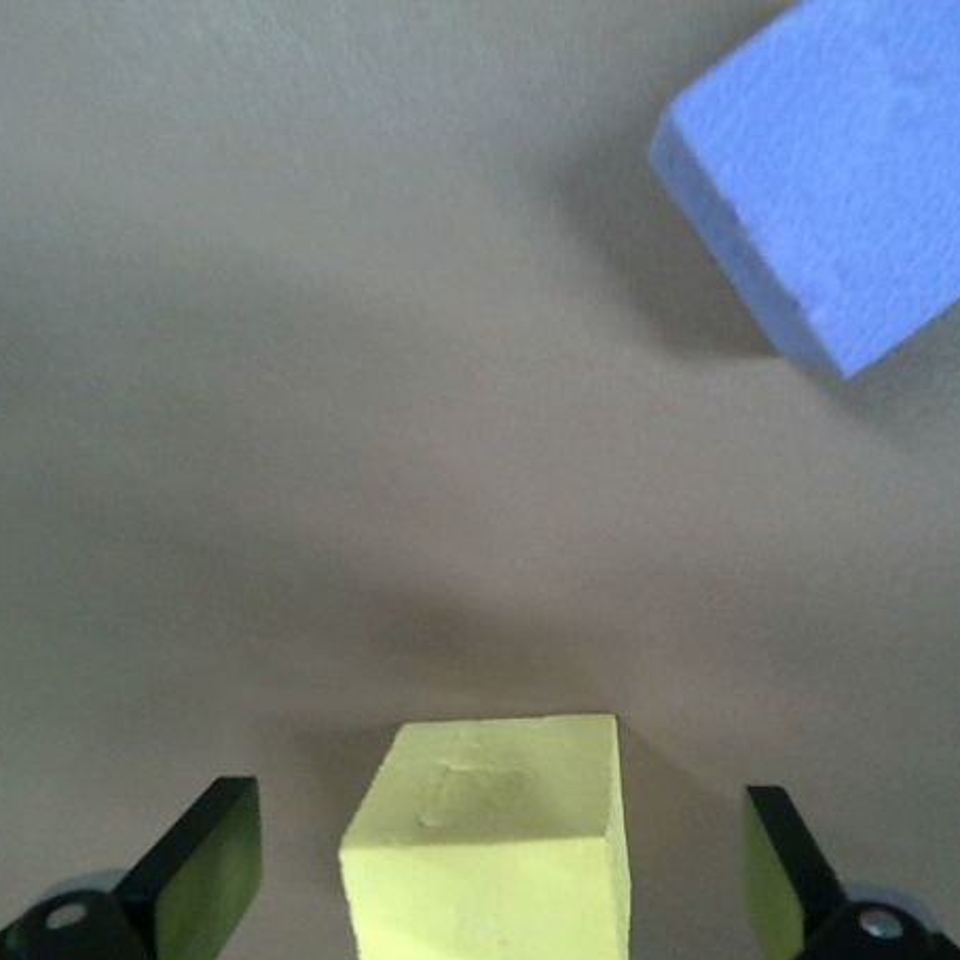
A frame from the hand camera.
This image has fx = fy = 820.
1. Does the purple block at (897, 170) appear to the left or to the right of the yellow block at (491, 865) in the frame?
right
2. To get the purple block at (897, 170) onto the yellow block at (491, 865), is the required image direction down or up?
down
